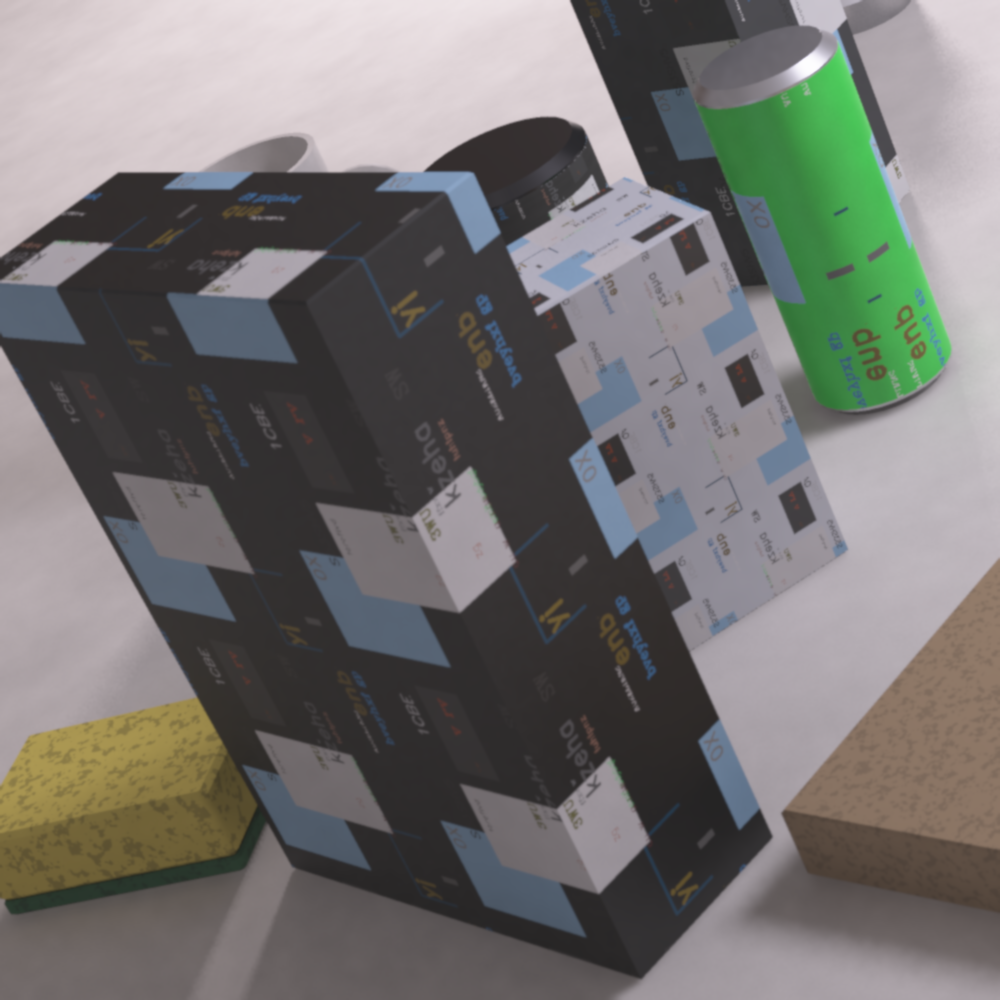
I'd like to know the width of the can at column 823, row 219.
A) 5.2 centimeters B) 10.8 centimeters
A
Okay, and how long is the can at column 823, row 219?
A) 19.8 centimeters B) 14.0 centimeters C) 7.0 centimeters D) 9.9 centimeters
B
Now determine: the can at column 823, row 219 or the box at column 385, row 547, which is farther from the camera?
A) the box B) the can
B
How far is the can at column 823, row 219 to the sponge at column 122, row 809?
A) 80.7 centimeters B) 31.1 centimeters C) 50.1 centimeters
B
